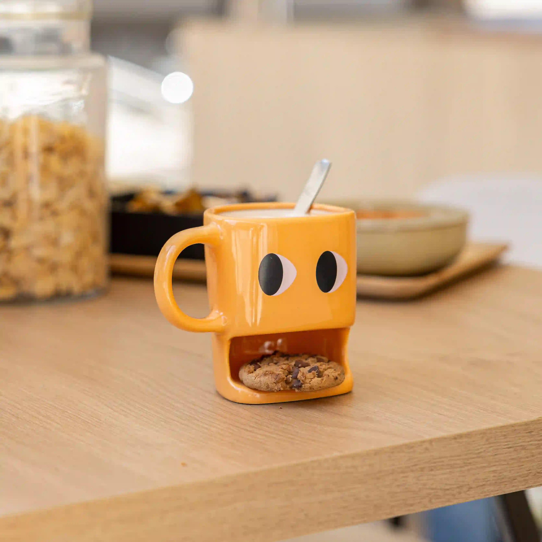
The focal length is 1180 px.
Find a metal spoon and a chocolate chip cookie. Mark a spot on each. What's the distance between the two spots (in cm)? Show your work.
Metal spoon: at (311, 187), depth ≈ 75.1 cm
Chocolate chip cookie: at (291, 373), depth ≈ 72.3 cm
Gap in the image plane ≈ 11.6 cm
Depth gap = 75.1 - 72.3 = 2.8 cm
Straight-line distance = √(gap in the image plane² + depth gap²) = √(11.6² + 2.8²) = 11.9 cm
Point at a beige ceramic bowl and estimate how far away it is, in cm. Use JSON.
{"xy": [407, 237], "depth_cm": 100.0}
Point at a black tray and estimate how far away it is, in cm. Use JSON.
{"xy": [156, 226], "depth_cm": 107.4}
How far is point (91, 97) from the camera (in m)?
0.999
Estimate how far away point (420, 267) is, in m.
1.013
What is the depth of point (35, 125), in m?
0.953
